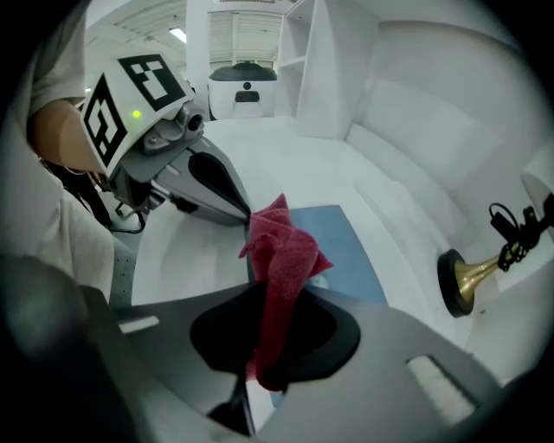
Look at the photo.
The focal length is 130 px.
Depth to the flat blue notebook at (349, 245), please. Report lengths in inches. Roughly 6.2 inches.
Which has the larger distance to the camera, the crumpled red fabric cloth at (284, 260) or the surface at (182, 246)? The surface at (182, 246).
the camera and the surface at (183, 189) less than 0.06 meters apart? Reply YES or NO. NO.
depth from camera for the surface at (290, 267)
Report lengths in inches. Roughly 3.3 inches.
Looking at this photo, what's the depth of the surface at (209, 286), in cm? Roughly 11.6 centimeters.
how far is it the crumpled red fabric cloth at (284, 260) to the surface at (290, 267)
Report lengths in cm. Roughly 0.6 centimeters.
